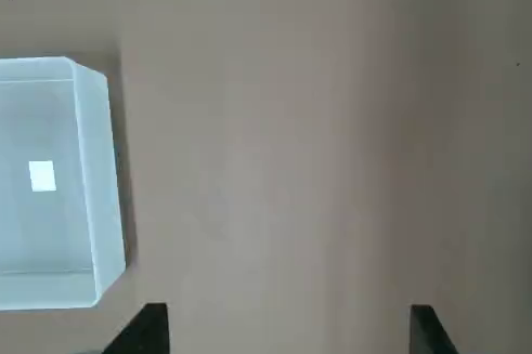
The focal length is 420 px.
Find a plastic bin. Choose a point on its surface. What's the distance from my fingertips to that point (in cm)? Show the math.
Where the fingertips would meet: at (291, 312), depth ≈ 15.6 cm
Plastic bin: at (43, 221), depth ≈ 63.7 cm
Forward = object depth - fingertip depth = 63.7 - 15.6 = 48.1 cm
Right of the fingertips ≈ -40.4 cm
Down from the fingertips ≈ 1.9 cm
Straight-line distance = √(forward² + right² + down²) = √(48.1² + (-40.4)² + 1.9²) = 62.8 cm
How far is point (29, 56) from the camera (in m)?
0.605
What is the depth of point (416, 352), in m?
0.132
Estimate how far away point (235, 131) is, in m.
0.618
